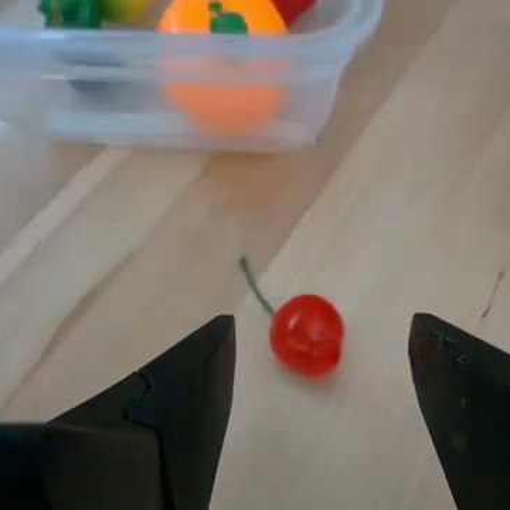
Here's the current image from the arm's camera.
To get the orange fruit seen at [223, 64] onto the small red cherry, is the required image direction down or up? down
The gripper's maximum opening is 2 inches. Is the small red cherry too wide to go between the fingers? no
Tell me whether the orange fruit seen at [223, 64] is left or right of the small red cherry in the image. left
